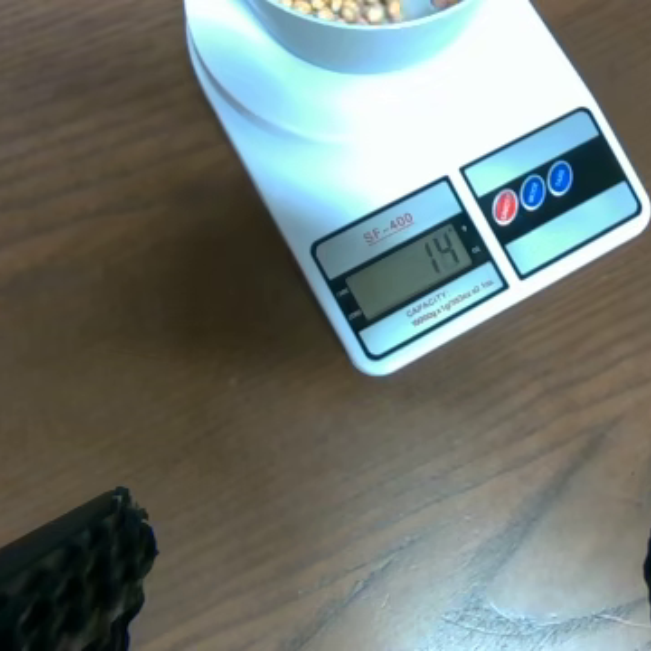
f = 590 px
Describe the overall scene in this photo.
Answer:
A white digital scale sits on a brown wood-grain surface, with a pale bowl of small tan pieces on top of it. Dark, textured gripper parts show at the lower left, and light reflects off the surface at the lower right.
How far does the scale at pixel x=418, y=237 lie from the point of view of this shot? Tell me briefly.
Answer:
Somewhere near 24.9cm.
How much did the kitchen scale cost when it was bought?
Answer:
The photo can't show what the scale cost.
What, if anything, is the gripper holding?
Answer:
Nothing that can be seen
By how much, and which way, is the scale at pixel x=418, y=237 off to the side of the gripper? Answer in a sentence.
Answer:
I'd say 0.6cm right.
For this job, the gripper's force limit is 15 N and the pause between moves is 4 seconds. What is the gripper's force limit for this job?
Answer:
15 N
